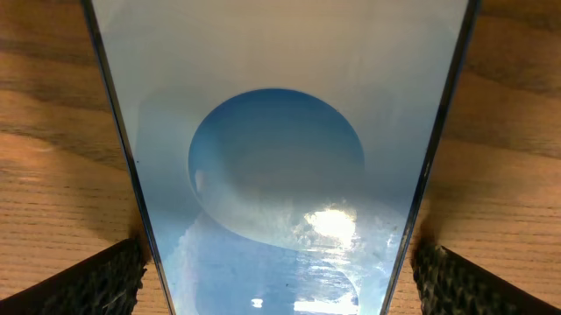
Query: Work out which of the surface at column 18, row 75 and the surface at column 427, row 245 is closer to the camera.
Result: surface at column 18, row 75
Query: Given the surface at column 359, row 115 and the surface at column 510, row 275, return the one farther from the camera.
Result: surface at column 510, row 275
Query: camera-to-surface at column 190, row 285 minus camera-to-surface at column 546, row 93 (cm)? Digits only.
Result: 2.9
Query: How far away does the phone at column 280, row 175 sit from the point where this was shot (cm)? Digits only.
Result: 7.8
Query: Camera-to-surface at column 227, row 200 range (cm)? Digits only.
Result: 8.2
